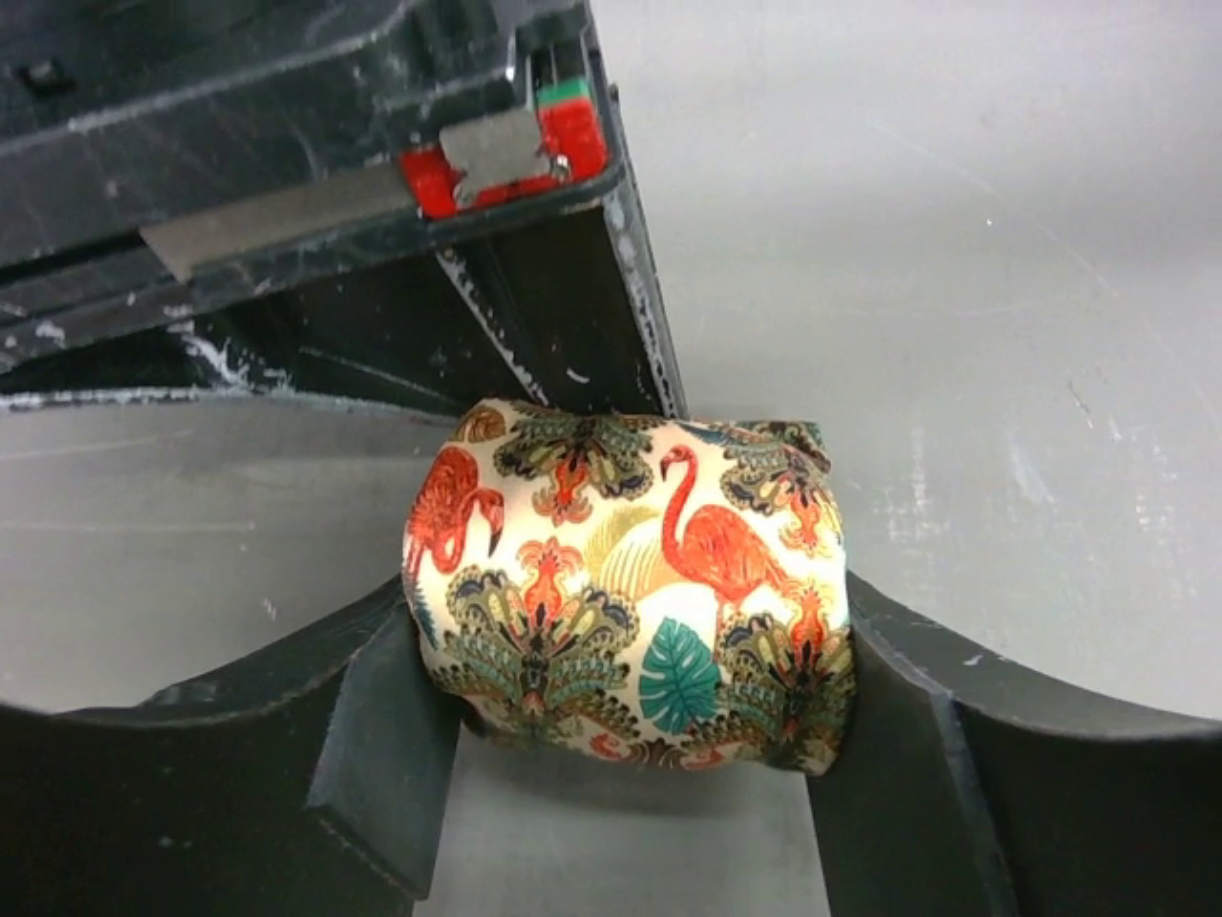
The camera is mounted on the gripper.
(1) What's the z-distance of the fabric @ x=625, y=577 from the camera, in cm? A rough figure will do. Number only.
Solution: 10
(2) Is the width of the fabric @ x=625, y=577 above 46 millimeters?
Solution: yes
